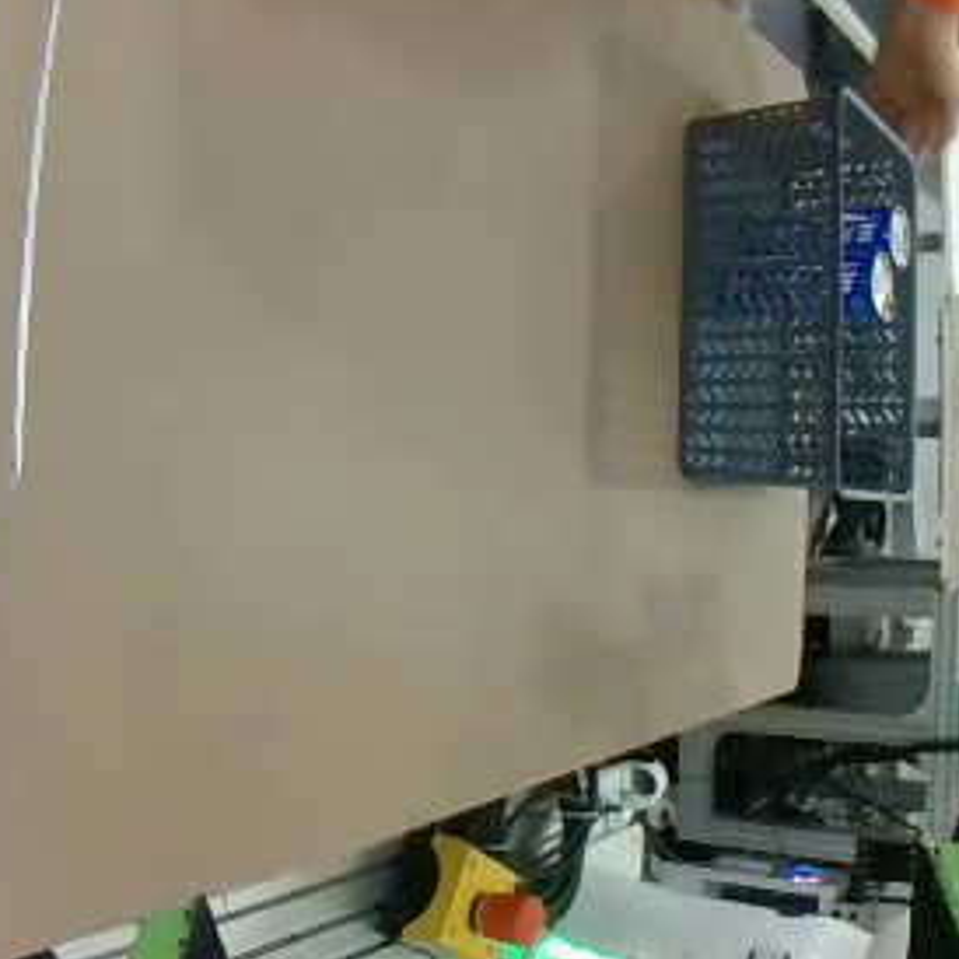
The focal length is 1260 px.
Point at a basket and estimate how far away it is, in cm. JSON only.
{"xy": [789, 386], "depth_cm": 88.4}
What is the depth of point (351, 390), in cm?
61.3
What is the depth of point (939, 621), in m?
2.673
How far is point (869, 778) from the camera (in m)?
3.071
